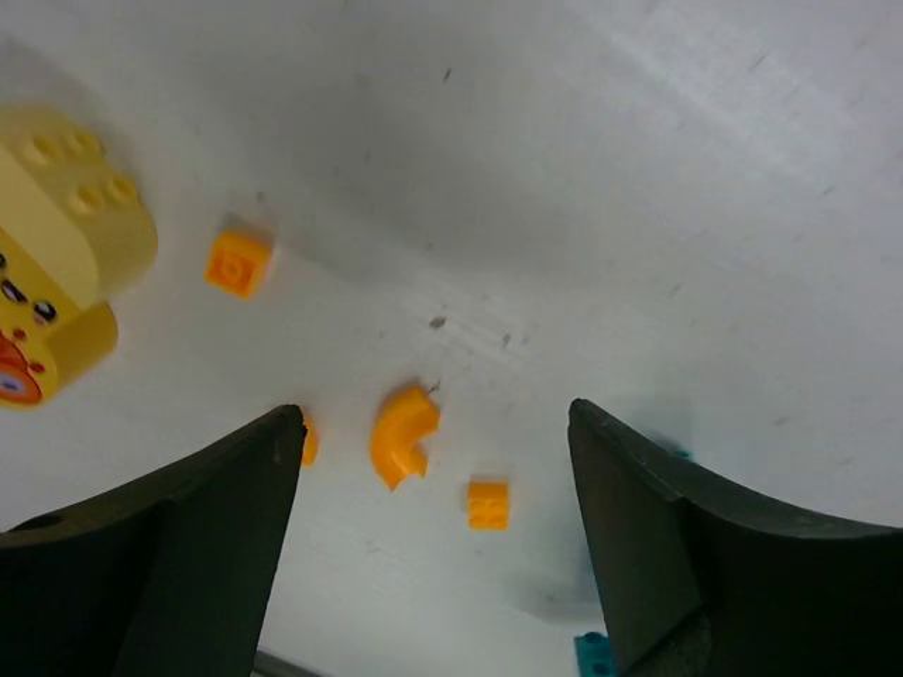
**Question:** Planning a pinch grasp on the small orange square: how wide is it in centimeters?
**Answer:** around 1.7 cm

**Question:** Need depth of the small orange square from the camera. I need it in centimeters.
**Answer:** around 22.0 cm

